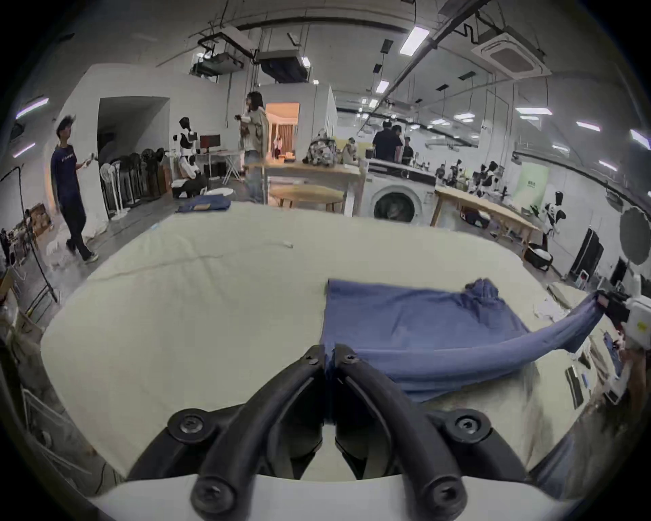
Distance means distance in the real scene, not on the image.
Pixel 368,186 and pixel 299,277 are 3.8 feet apart.
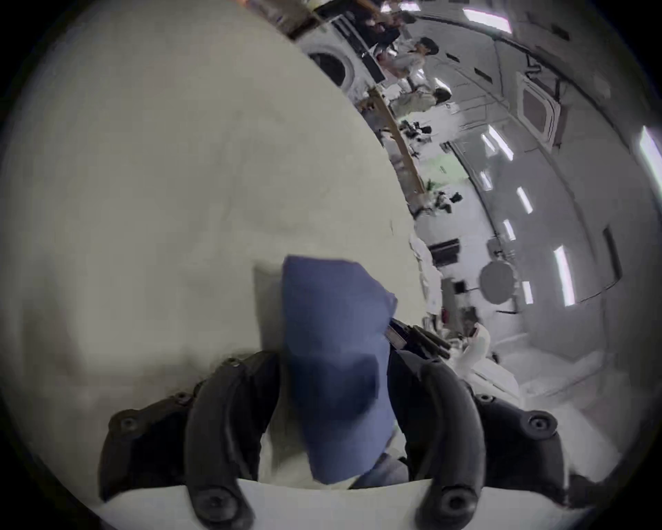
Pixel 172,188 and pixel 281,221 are 0.3 feet apart.
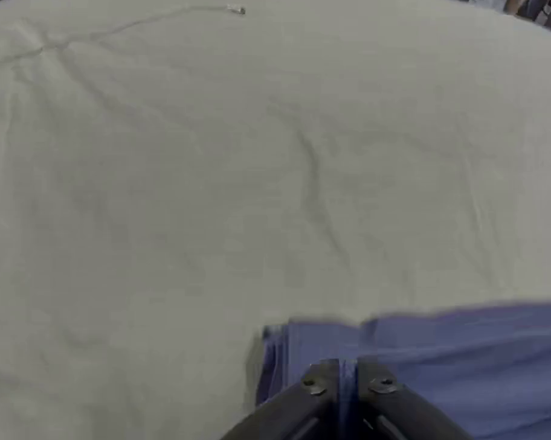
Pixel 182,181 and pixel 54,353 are 0.5 feet apart.
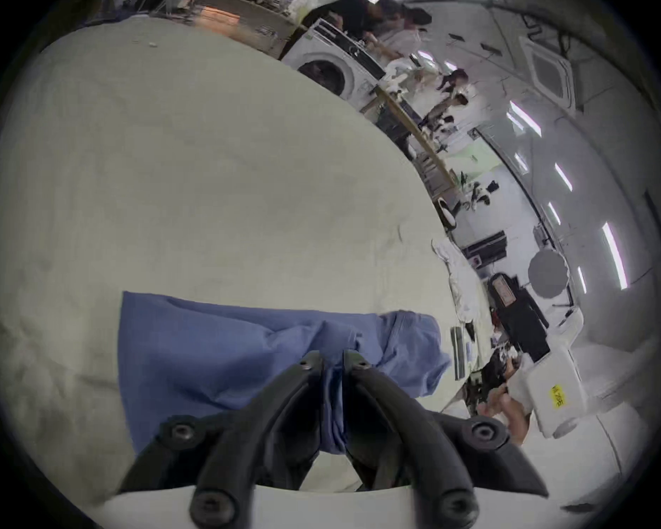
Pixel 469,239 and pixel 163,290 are 17.1 feet apart.
